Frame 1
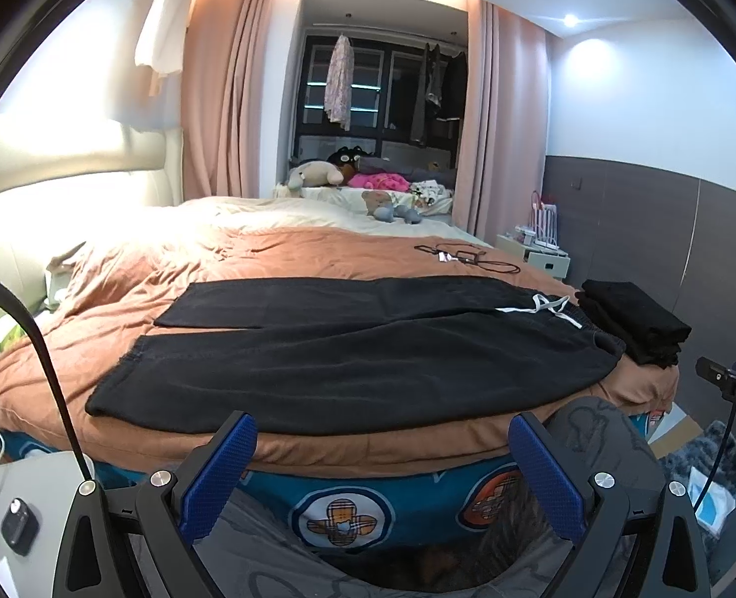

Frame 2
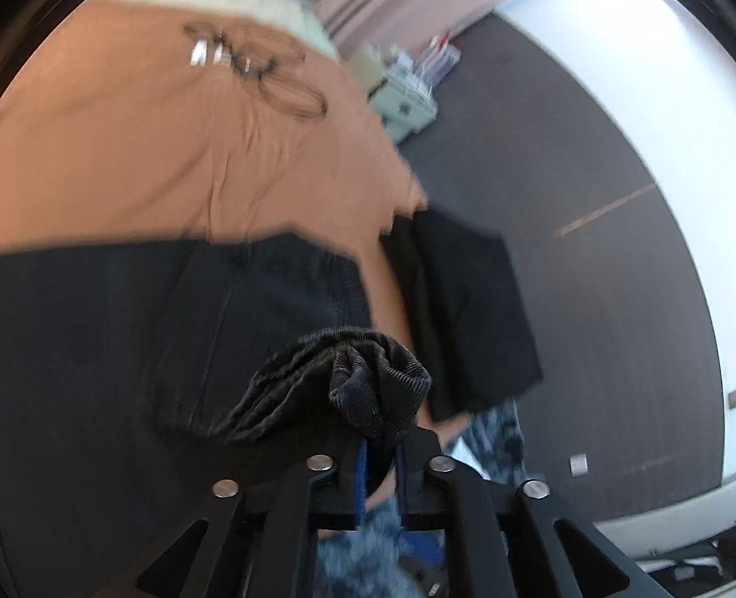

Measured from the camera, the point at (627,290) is 83.7 cm away.
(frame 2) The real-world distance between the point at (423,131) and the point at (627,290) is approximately 119.0 cm.
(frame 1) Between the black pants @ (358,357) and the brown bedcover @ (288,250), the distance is 65.5 cm.
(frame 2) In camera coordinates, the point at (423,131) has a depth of 137.9 cm.
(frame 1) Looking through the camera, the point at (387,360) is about 42.9 cm away.
